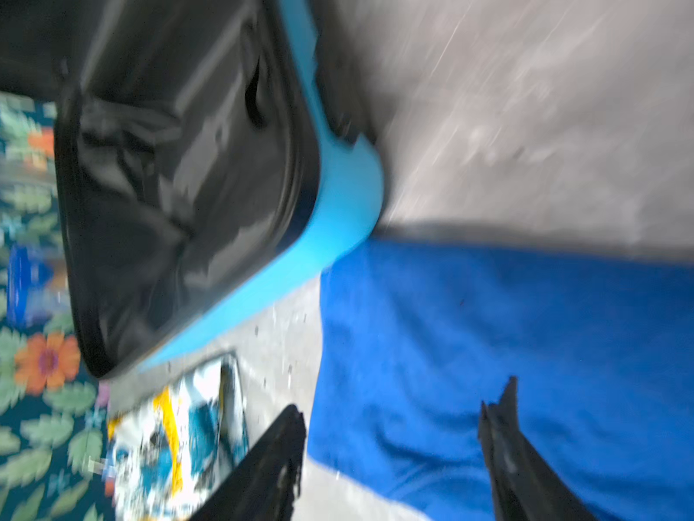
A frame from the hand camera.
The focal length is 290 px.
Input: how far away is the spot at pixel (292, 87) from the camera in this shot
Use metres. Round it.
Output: Its depth is about 0.15 metres.
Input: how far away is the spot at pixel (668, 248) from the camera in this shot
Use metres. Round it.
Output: Its depth is about 0.12 metres.
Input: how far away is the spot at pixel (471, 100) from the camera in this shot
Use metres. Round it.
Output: Its depth is about 0.18 metres.
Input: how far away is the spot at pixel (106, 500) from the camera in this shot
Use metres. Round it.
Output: Its depth is about 0.69 metres.
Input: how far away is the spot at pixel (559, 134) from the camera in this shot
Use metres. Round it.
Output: Its depth is about 0.15 metres.
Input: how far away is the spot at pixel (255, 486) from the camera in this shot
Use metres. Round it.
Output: Its depth is about 0.07 metres.
